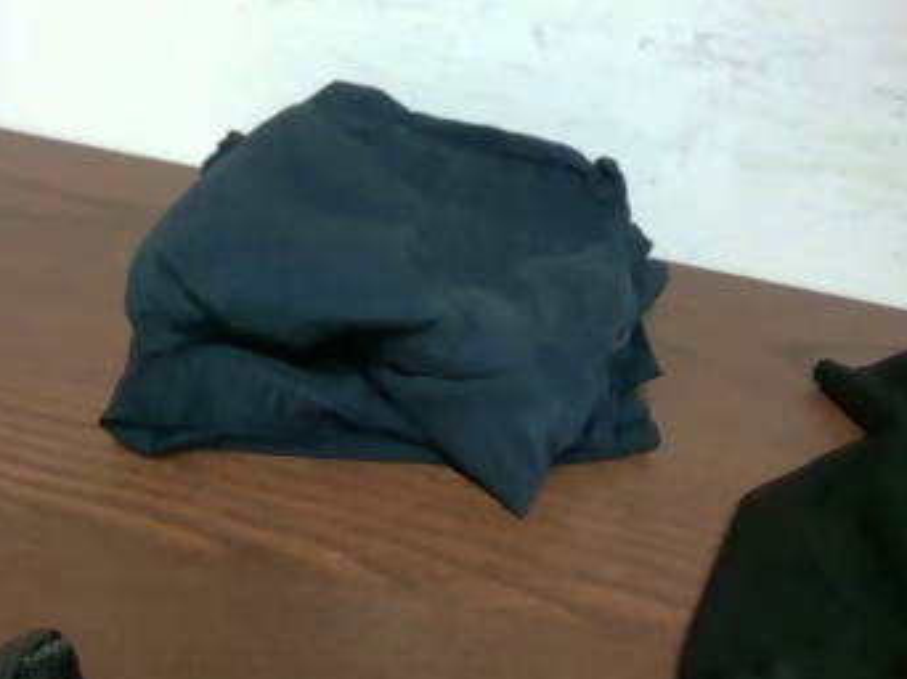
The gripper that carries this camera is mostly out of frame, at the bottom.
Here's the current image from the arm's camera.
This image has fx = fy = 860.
Which way to the black cloth at (393, 287) from the tool tip, left or right? Format: JSON Answer: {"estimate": "left"}
how much further forward from fingertips to the black cloth at (393, 287)
(in inches) No need to be exact. Format: JSON Answer: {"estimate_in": 10}
